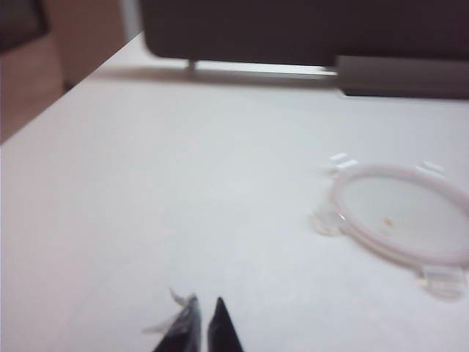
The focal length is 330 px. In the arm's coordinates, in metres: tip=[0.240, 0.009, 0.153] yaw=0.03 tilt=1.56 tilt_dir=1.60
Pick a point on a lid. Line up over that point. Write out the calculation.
Lid: pixel (399, 212)
Going straight down, the gripper lands: below the picture
Offset right in the picture ≈ 0.182 m
Offset up in the picture ≈ 0.222 m
Picture right, in the arm's axes = (cos(yaw), sin(yaw)) = (cos(0.03), sin(0.03)) = (1.000, 0.030)
Picture up, in the arm's axes = (-sin(yaw), cos(yaw)) = (-0.030, 1.000)
Move = offset right × picture right + offset up × picture up = 0.182 × (1.000, 0.030) + 0.222 × (-0.030, 1.000) = (0.175, 0.227) m
Target = tip + move = (0.240, 0.009) + (0.175, 0.227) = (0.415, 0.236) m
Length of the move = √(0.175² + 0.227²) = 0.287 m
Lined up before moving (within 0.02 m)? 0.287 ≥ 0.02, so no
